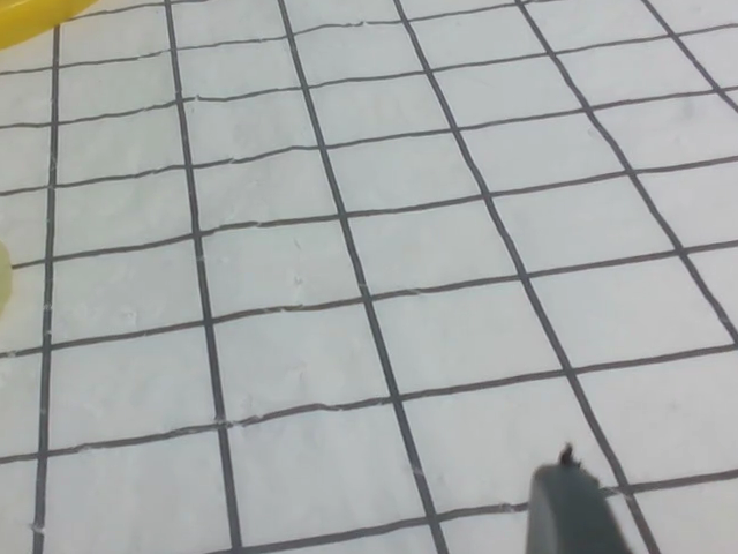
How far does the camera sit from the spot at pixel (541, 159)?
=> 35.7cm.
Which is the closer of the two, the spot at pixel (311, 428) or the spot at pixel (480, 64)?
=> The spot at pixel (311, 428).
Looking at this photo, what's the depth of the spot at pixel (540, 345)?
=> 29.7cm.
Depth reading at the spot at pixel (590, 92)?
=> 38.5cm.
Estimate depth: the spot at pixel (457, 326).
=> 30.3cm.
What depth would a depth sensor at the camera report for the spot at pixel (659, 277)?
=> 31.6cm.
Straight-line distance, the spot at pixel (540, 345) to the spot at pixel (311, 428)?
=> 6.9cm.
